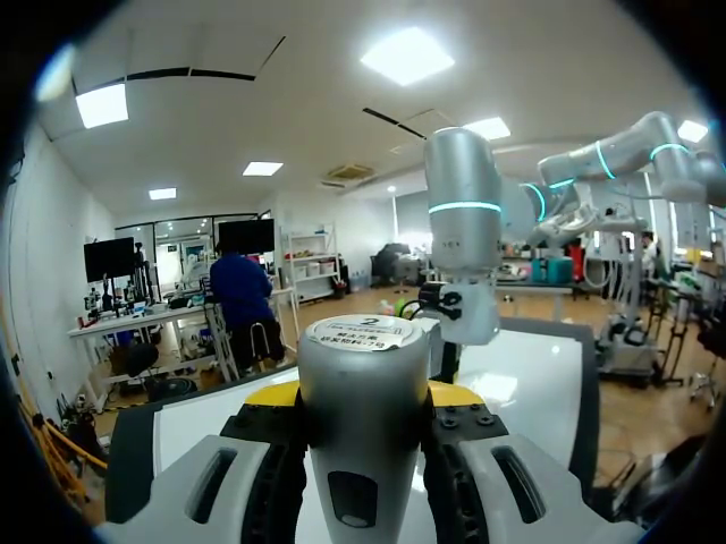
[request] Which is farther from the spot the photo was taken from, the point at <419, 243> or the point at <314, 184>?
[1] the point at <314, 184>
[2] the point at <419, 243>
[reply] [2]
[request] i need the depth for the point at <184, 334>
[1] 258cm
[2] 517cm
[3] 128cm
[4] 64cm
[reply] [1]
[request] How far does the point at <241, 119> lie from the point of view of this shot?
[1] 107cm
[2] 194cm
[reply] [2]
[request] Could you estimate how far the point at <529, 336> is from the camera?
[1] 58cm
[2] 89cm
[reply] [1]
